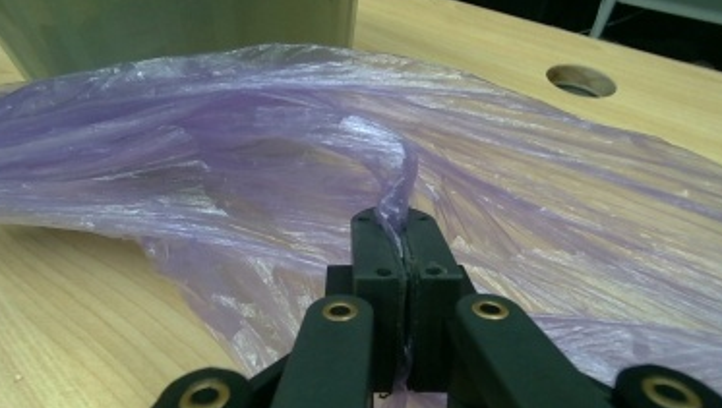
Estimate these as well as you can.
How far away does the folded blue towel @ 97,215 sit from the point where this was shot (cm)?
not in view
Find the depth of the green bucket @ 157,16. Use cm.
16.2 cm
